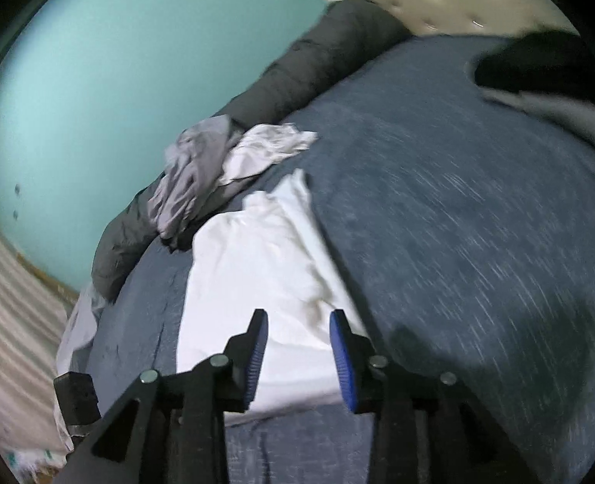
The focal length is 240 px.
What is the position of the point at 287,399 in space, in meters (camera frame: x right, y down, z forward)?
(-0.008, 0.121, 0.155)

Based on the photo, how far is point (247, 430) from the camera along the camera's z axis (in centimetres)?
16.4

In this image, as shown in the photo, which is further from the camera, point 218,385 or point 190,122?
point 190,122

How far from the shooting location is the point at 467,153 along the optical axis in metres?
0.183

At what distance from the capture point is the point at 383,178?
250mm

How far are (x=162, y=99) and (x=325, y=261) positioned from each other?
105.6 cm

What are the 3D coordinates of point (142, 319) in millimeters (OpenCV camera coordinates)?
(-393, 188, 485)

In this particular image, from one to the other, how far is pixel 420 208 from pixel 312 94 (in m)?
0.627

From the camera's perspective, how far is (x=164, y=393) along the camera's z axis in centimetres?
6.5

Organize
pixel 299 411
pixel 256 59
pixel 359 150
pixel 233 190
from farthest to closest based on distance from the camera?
pixel 256 59, pixel 233 190, pixel 359 150, pixel 299 411

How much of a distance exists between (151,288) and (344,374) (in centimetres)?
64.2

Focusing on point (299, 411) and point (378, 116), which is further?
point (378, 116)

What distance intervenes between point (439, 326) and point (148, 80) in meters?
1.209

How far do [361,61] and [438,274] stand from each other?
70.4 cm

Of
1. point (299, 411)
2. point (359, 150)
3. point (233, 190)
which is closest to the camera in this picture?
point (299, 411)

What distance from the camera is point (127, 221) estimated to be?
0.866 metres

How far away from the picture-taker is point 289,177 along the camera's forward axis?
14.78 inches

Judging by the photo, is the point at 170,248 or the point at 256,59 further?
the point at 256,59

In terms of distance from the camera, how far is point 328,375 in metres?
0.148

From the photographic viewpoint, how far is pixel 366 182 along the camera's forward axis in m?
0.266

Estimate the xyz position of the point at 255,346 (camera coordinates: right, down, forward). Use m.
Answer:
(-0.018, 0.045, 0.095)

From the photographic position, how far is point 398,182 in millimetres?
230

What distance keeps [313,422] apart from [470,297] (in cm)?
14.3
